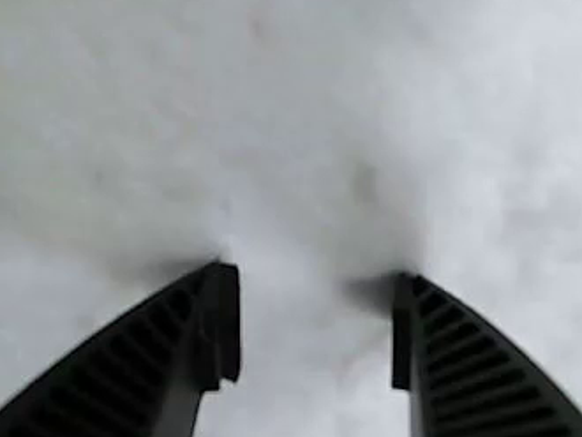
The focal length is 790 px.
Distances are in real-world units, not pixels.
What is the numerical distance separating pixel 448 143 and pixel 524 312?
41 mm

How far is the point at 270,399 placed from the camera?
169mm

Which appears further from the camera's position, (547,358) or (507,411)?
(547,358)

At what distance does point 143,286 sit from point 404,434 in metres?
0.066

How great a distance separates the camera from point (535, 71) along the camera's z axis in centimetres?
12.8

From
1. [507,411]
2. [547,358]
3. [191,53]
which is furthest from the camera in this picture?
[547,358]

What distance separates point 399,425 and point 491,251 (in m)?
0.048

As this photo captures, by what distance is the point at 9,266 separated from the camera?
15.0 cm

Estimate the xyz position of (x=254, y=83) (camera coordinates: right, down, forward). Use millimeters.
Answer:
(-6, -22, 129)

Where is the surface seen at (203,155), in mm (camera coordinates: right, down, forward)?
(-15, -11, 137)

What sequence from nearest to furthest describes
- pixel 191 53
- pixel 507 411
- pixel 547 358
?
pixel 507 411 < pixel 191 53 < pixel 547 358

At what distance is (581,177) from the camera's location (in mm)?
139

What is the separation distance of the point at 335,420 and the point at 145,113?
80 mm

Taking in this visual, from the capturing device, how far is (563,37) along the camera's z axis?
0.125 m

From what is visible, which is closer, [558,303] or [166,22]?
[166,22]

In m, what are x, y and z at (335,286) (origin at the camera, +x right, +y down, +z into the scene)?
(0.009, 0.013, 0.153)

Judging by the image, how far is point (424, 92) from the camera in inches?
5.12

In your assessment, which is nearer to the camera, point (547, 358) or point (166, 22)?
point (166, 22)

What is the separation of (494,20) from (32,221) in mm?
87

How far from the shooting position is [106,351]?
110 mm

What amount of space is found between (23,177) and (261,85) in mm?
46

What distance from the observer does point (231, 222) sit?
5.69 inches

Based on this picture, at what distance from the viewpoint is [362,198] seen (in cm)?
14.2
